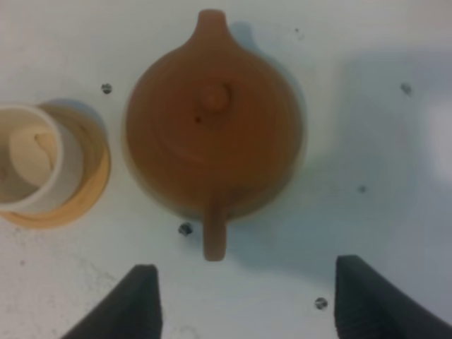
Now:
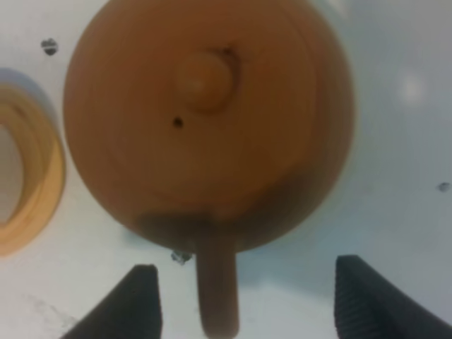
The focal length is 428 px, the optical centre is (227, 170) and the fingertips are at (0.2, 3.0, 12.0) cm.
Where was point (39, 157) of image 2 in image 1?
[94, 159]
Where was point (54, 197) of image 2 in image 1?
[100, 186]
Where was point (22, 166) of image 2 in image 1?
[82, 163]
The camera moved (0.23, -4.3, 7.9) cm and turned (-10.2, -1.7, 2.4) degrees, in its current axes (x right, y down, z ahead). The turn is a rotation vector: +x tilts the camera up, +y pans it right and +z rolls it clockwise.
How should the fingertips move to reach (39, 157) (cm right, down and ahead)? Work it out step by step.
Match in image 1: (94, 159)
Lens distortion: small
With the camera's turn undone = (94, 159) rotated by (10.2, 1.7, -2.4) degrees = (103, 87)
Shift in y = 87 - 157 = -70 px
Pixels from centre = 87 - 170 = -83 px
Depth = (focal length * move down - pixels from centre * move ahead) / shift = (428 * (-4.3) - (-83) * 7.9) / (-70) = (-1840.4 - (-655.7)) / (-70) = -1184.7 / (-70) = 16.9 cm
Right of the camera = (x - centre x) * depth / focal length = (39 - 227) * 16.9 / 428 = -7.4 cm
Down from the camera = (y - centre y) * depth / focal length = (157 - 170) * 16.9 / 428 = -0.5 cm
From the fingertips = (right, down, depth) - fingertips = (-7.4, -0.5, 16.9) - (0.2, 3.0, 12.0) = (-7.6, -3.5, 4.9) cm
Would closing now pinch that exact spot? no
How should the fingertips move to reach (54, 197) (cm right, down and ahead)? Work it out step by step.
Match in image 1: (100, 186)
Lens distortion: small
With the camera's turn undone = (100, 186) rotated by (10.2, 1.7, -2.4) degrees = (112, 115)
Shift in y = 115 - 197 = -82 px
Pixels from centre = 115 - 170 = -55 px
Depth = (focal length * move down - pixels from centre * move ahead) / shift = (428 * (-4.3) - (-55) * 7.9) / (-82) = (-1840.4 - (-434.5)) / (-82) = -1405.9 / (-82) = 17.1 cm
Right of the camera = (x - centre x) * depth / focal length = (54 - 227) * 17.1 / 428 = -6.9 cm
Down from the camera = (y - centre y) * depth / focal length = (197 - 170) * 17.1 / 428 = 1.1 cm
From the fingertips = (right, down, depth) - fingertips = (-6.9, 1.1, 17.1) - (0.2, 3.0, 12.0) = (-7.1, -1.9, 5.1) cm
Would closing now pinch that exact spot? no
